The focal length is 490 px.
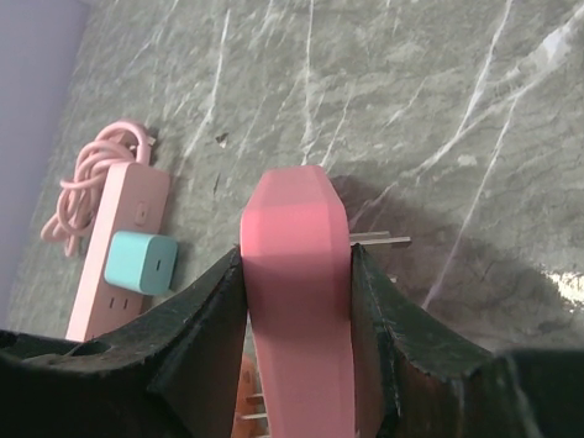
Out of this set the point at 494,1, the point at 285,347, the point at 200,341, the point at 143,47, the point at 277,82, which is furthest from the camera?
the point at 143,47

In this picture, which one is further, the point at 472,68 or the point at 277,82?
the point at 277,82

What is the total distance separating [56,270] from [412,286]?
19.86 inches

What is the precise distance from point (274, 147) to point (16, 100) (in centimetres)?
63.3

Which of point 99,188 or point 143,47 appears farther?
point 143,47

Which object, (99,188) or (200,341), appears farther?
(99,188)

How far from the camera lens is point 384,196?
23.3 cm

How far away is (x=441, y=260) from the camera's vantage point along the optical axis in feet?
0.662

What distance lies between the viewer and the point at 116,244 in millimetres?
363

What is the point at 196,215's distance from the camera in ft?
1.197

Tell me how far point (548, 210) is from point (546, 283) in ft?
0.087

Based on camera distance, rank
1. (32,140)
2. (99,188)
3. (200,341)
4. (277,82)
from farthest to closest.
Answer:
(32,140), (99,188), (277,82), (200,341)

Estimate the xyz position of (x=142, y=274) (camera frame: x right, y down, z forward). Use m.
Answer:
(-0.104, 0.038, 0.344)

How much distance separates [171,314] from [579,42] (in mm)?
178

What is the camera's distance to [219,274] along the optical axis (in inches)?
4.78

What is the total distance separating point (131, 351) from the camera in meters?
0.075

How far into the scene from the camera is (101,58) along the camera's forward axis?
2.151 ft

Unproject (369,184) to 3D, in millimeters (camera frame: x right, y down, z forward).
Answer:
(39, -17, 242)

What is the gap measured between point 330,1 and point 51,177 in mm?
553

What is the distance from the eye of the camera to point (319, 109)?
0.285 meters

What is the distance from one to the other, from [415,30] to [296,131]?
9.2cm

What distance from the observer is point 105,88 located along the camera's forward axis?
2.016 ft

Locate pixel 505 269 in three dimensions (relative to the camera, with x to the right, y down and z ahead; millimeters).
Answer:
(81, 19, 180)
